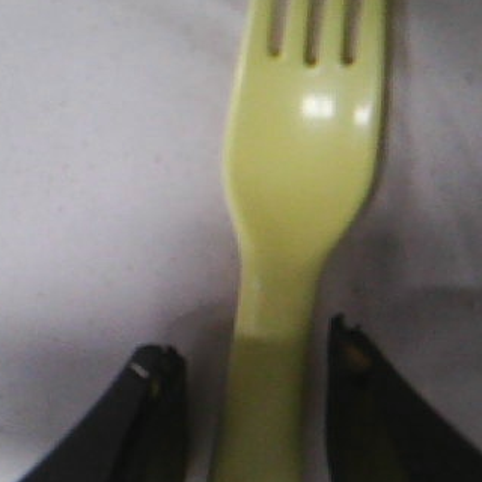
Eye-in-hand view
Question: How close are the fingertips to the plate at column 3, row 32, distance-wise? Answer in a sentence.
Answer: Distance from the claw tips to the plate at column 3, row 32 is estimated at 7.4 centimeters.

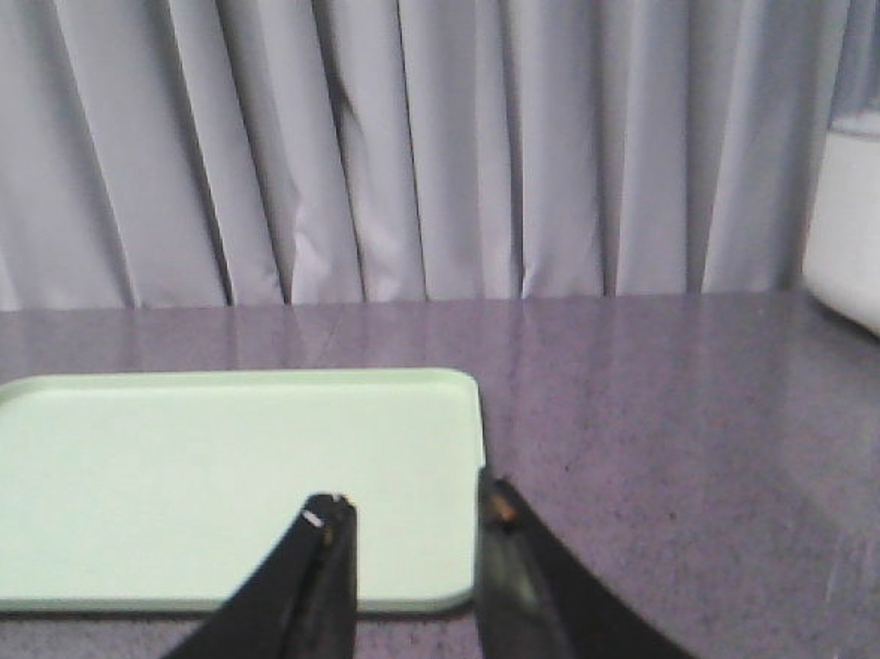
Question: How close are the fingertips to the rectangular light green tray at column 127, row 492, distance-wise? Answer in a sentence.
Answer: Distance from the claw tips to the rectangular light green tray at column 127, row 492 is estimated at 37.1 centimeters.

